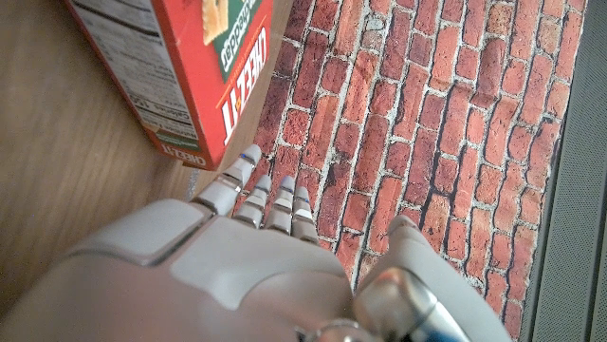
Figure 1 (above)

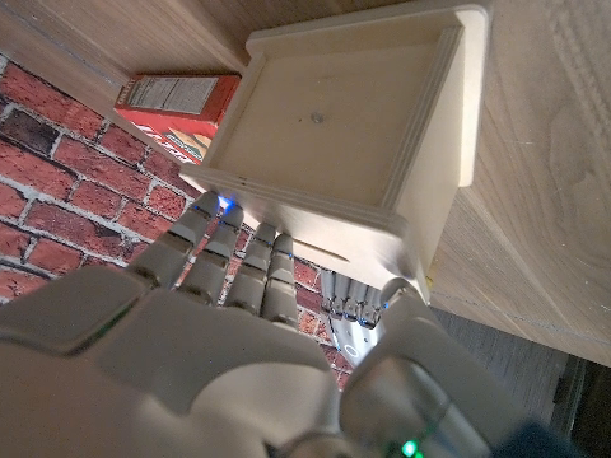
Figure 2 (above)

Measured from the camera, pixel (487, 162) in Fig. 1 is 0.61 m away.
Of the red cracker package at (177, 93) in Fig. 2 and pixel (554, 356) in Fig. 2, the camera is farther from pixel (554, 356) in Fig. 2.
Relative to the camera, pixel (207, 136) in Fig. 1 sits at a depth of 0.15 m.
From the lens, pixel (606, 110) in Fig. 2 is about 0.17 m away.
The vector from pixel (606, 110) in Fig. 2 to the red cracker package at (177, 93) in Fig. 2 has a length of 0.32 m.
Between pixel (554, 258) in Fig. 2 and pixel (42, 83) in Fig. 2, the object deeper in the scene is pixel (42, 83) in Fig. 2.
